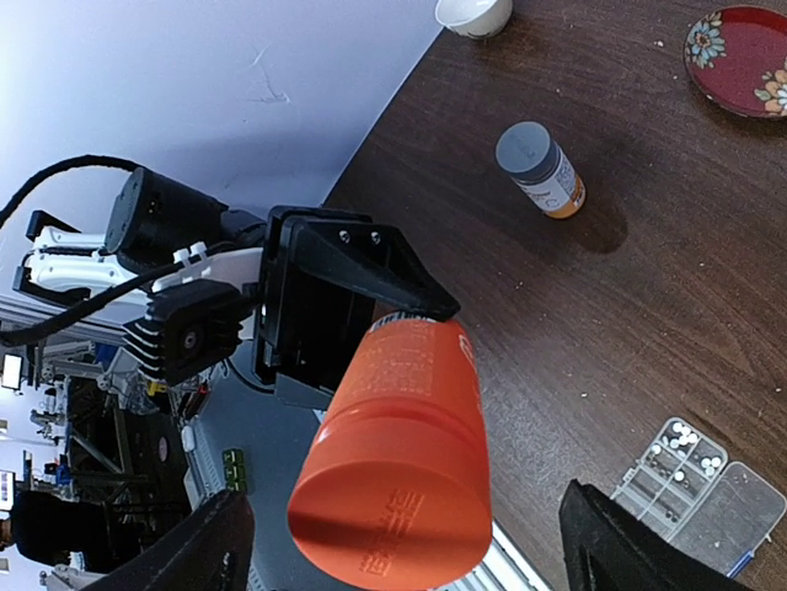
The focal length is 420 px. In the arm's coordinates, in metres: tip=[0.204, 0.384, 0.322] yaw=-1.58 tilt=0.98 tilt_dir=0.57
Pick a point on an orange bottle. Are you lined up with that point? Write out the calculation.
Orange bottle: pixel (389, 511)
Going straight down, the gripper lands at: (406, 515)
Error right in the image: about 0.002 m
Error up in the image: about 0.003 m
Image right, in the arm's axes = (cos(yaw), sin(yaw)) = (cos(-1.58), sin(-1.58)) = (-0.009, -1.000)
Image up, in the arm's axes = (-sin(yaw), cos(yaw)) = (1.000, -0.009)
Move = error right * image right + error up * image up = 0.002 * (-0.009, -1.000) + 0.003 * (1.000, -0.009) = (0.003, -0.002) m
Target = tip + move = (0.204, 0.384) + (0.003, -0.002) = (0.207, 0.382) m
Length of the move = sqrt(0.003^2 + (-0.002)^2) = 0.004 m
Lined up (within 0.02 m)? 0.004 < 0.02, so yes
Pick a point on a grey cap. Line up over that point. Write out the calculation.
Grey cap: pixel (525, 153)
Going straight down, the gripper lands at: (406, 515)
Error right in the image: about -0.021 m, ignoring height (the point only appears right of the landing spot because of the viewpoint)
Error up in the image: about 0.240 m
Image right, in the arm's axes = (cos(yaw), sin(yaw)) = (cos(-1.58), sin(-1.58)) = (-0.009, -1.000)
Image up, in the arm's axes = (-sin(yaw), cos(yaw)) = (1.000, -0.009)
Move = error right * image right + error up * image up = -0.021 * (-0.009, -1.000) + 0.240 * (1.000, -0.009) = (0.240, 0.019) m
Target = tip + move = (0.204, 0.384) + (0.240, 0.019) = (0.444, 0.403) m
Length of the move = sqrt(0.240^2 + 0.019^2) = 0.241 m
Lined up before the move (within 0.02 m)? 0.241 >= 0.02, so no
